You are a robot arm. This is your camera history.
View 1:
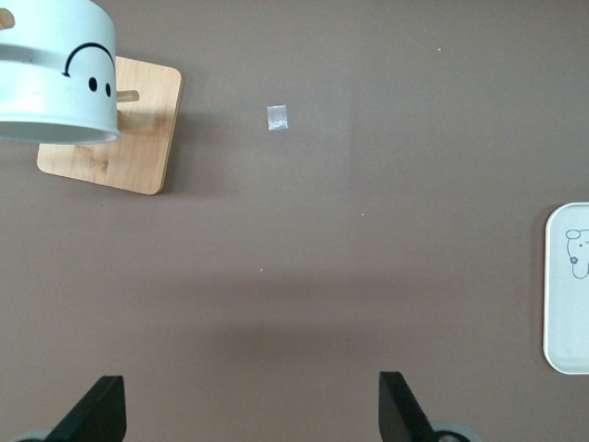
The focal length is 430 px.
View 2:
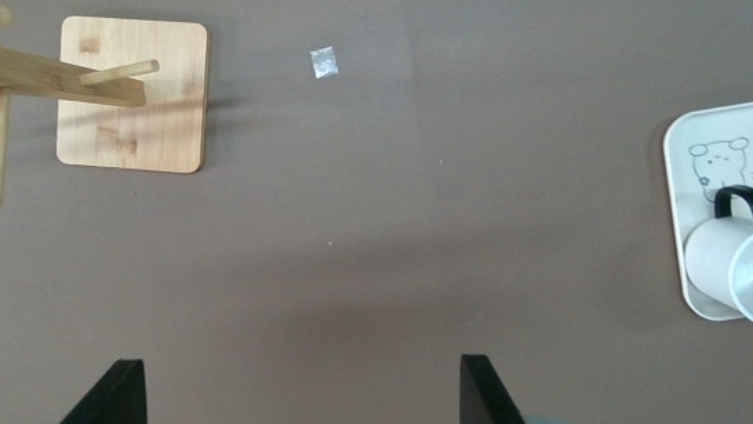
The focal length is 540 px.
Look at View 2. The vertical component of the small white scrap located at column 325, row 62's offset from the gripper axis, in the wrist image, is 5.4 inches up.
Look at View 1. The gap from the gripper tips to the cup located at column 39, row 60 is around 9.1 inches.
